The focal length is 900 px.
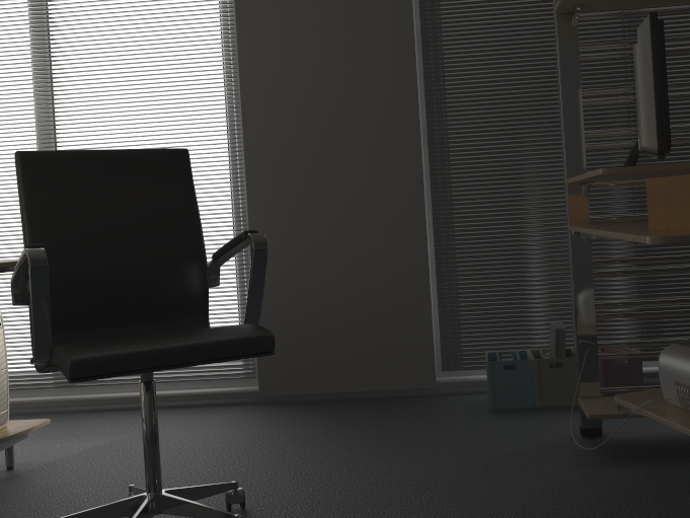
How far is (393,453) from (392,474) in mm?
250

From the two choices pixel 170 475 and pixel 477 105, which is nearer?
pixel 170 475

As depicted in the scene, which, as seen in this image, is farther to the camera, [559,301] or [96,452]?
[559,301]

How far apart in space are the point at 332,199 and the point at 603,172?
1934 millimetres

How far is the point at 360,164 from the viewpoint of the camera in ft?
13.1

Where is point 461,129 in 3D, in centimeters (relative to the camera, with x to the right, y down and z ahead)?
(52, -58, 400)

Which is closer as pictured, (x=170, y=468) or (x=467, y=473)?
(x=467, y=473)

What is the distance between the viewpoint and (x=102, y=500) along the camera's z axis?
2797mm

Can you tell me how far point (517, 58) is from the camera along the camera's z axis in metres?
3.95

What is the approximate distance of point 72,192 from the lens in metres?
2.55

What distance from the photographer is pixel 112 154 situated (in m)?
2.63

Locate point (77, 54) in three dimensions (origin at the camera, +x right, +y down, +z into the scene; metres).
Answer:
(-1.24, -0.95, 4.21)

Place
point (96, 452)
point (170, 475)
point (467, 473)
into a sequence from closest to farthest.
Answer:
point (467, 473) < point (170, 475) < point (96, 452)

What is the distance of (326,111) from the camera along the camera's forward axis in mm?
4007

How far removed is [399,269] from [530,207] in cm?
65

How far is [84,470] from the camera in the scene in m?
3.16

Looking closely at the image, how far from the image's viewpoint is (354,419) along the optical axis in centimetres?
364

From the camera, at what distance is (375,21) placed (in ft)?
13.0

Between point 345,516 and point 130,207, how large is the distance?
1050 millimetres

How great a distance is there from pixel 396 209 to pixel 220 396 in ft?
3.83

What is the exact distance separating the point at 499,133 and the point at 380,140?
0.53m

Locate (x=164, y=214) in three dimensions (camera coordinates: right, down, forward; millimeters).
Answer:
(-520, -130, 2632)

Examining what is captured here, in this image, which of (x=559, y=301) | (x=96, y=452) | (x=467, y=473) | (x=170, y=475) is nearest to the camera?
(x=467, y=473)
